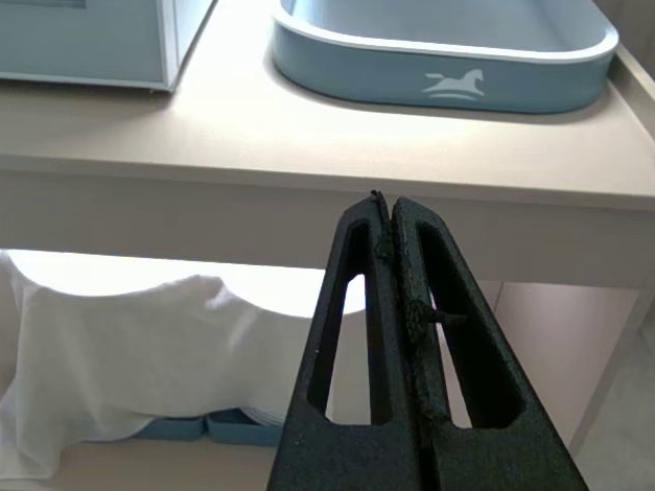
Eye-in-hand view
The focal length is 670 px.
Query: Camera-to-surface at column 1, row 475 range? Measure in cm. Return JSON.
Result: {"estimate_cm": 84.4}
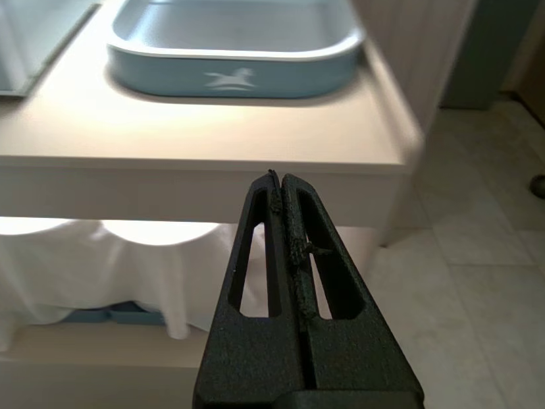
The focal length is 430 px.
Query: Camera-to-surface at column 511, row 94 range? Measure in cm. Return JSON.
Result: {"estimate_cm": 238.2}
